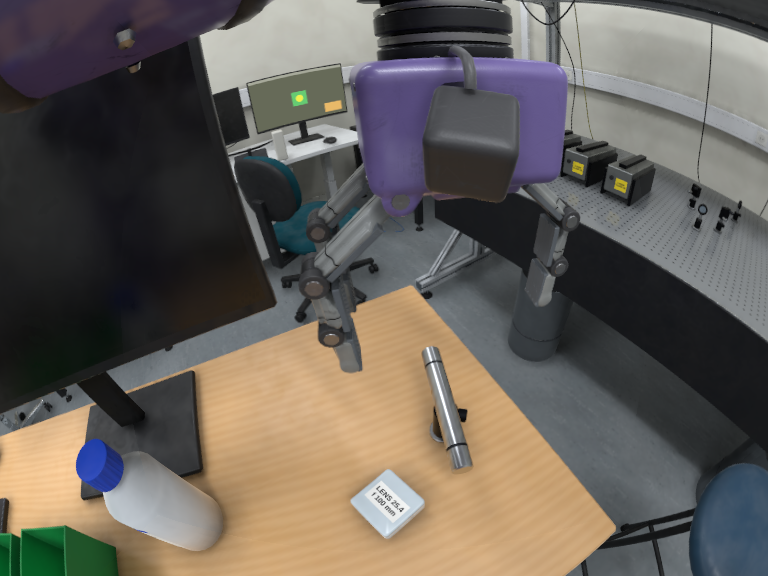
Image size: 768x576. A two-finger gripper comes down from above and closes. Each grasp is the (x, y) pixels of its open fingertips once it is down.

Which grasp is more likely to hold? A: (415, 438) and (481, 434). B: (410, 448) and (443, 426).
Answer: A

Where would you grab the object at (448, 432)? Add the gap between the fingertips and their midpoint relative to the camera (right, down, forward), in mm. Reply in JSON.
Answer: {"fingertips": [[415, 412], [468, 411]], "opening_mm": 55, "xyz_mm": [60, 127, 322]}

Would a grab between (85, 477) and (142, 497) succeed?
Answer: Yes

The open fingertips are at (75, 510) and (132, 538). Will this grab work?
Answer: No

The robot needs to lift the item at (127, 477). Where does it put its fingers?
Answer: [[100, 515], [139, 444]]

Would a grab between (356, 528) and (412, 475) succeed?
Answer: Yes

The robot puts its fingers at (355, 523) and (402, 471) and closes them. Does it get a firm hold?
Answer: Yes

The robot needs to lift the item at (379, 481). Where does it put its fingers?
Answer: [[360, 529], [415, 481]]

